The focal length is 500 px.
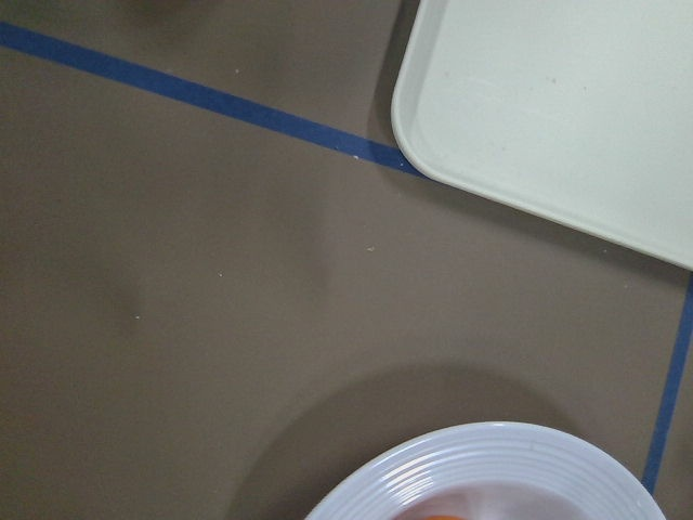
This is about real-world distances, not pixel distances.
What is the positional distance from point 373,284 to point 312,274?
0.102 ft

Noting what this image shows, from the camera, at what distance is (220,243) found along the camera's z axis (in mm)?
237

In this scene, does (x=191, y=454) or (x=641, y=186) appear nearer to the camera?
(x=191, y=454)

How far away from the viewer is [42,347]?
222 mm

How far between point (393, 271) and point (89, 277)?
0.465ft

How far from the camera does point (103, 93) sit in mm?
224

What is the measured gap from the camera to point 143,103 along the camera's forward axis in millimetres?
227

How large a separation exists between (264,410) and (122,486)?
0.236ft

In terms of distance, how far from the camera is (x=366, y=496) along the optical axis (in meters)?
0.22

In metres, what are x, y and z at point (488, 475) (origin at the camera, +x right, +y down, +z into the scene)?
(0.067, 0.100, 0.235)

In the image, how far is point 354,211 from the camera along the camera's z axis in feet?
0.82

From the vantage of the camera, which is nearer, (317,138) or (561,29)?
(317,138)

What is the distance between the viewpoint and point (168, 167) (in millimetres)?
231

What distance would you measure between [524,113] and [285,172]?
0.13 meters

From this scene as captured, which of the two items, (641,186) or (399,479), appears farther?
(641,186)

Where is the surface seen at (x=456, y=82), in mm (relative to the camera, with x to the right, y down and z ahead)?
(56, -91, 255)

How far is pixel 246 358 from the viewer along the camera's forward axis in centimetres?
24.0

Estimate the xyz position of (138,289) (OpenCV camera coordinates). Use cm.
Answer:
(-9.5, 1.3, 23.0)

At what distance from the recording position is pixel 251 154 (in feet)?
0.78

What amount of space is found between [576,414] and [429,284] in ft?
0.37

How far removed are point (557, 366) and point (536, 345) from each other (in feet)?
0.06
